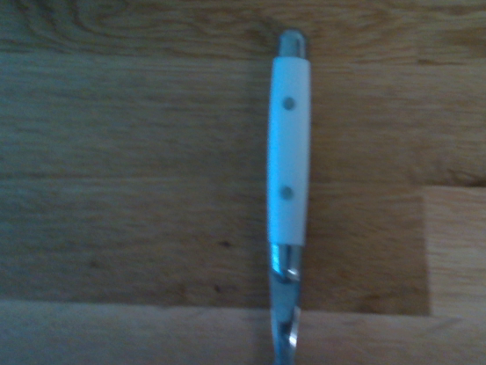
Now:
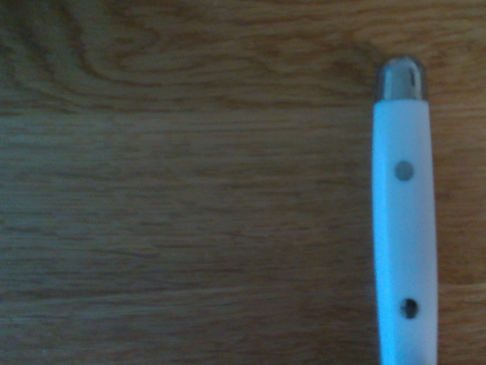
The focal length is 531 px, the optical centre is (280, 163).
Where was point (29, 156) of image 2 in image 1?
[34, 82]
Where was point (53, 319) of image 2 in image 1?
[45, 192]
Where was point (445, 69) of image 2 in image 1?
[322, 39]
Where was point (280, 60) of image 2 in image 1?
[211, 26]
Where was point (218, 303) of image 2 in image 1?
[158, 187]
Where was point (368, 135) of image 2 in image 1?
[267, 80]
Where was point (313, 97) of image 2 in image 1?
[232, 52]
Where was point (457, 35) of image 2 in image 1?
[331, 17]
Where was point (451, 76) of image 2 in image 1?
[325, 44]
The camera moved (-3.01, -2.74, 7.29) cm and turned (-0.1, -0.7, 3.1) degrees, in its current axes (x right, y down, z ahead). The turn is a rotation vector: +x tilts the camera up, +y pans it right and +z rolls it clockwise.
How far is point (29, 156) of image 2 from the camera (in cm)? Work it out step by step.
Match in image 1: (34, 82)
Lens distortion: small
Corrected for the turn = (34, 82) rotated by (0.1, 0.7, -3.1) degrees = (38, 95)
Shift in y = 95 - 156 = -61 px
Pixels from centre = 95 - 163 = -68 px
Depth = (focal length * move down - pixels from centre * move ahead) / shift = (531 * (-2.74) - (-68) * 7.29) / (-61) = (-1454.94 - (-495.72)) / (-61) = -959.22 / (-61) = 15.7 cm
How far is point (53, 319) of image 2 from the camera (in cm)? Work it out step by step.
Match in image 1: (45, 192)
Lens distortion: small
Corrected for the turn = (45, 192) rotated by (0.1, 0.7, -3.1) degrees = (55, 203)
Shift in y = 203 - 319 = -116 px
Pixels from centre = 203 - 163 = 40 px
Depth = (focal length * move down - pixels from centre * move ahead) / shift = (531 * (-2.74) - 40 * 7.29) / (-116) = (-1454.94 - 291.6) / (-116) = -1746.54 / (-116) = 15.1 cm
